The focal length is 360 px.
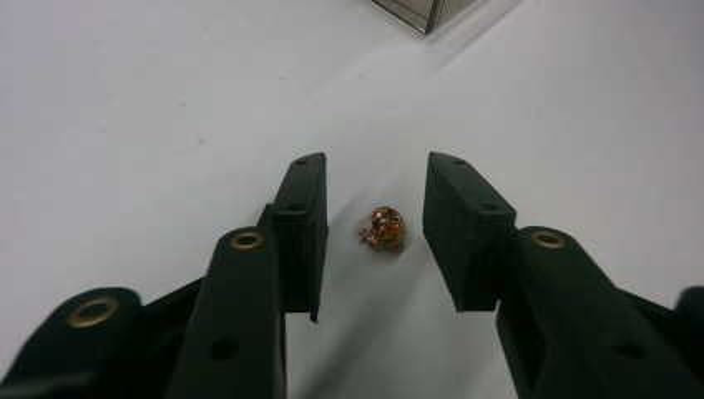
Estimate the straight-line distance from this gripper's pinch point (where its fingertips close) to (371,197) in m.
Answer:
0.009

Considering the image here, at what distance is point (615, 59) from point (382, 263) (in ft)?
0.458

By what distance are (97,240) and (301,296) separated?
7.6 cm

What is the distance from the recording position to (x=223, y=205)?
0.384 ft

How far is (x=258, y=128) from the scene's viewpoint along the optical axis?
13.3 cm

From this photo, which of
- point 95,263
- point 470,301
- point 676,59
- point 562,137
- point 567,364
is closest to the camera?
point 567,364

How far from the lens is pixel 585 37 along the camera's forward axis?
16.1 centimetres

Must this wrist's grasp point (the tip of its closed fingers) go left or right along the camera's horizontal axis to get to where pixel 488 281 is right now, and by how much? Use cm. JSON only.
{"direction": "right", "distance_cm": 2.0}

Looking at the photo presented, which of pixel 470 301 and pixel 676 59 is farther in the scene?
pixel 676 59

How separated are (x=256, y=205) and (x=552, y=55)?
0.139 metres

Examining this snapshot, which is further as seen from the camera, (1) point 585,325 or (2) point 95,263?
(2) point 95,263

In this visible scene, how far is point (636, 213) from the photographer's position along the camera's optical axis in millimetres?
118

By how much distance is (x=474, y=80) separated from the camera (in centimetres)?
14.7

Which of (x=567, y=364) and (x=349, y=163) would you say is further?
(x=349, y=163)

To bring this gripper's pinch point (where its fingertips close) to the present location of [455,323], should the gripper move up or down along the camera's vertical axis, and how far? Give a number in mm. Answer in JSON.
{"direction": "down", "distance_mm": 32}

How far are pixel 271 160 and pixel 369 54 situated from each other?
0.216ft

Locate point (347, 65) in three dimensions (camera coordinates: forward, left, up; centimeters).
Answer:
(15.0, 0.2, 5.6)

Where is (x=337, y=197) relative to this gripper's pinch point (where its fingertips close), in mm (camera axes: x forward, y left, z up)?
(8, 15, 3)

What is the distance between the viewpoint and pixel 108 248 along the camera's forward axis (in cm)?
10.9

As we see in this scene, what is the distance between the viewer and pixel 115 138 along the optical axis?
0.424ft

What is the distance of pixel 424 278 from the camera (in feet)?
0.349

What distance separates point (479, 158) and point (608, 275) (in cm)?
5.3

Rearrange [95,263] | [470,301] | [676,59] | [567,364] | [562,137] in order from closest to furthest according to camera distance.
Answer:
[567,364] → [470,301] → [95,263] → [562,137] → [676,59]

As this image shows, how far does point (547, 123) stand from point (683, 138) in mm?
50

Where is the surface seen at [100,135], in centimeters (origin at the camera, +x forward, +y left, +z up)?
(13.0, 9.2, 2.3)

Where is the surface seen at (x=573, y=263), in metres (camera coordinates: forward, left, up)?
(0.064, -0.040, -0.011)

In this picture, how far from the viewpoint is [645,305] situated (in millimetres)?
65
